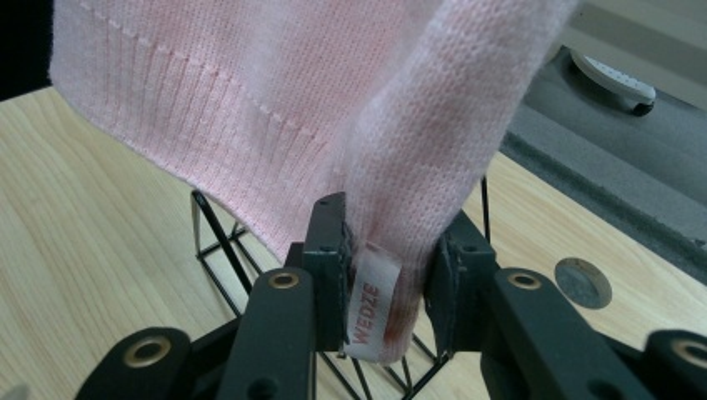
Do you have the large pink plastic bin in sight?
no
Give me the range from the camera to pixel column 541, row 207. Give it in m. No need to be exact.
approx. 0.37 meters
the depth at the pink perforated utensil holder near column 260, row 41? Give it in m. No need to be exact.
I don't see any pink perforated utensil holder in this image.
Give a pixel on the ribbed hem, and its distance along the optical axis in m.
column 411, row 275, 0.09 meters
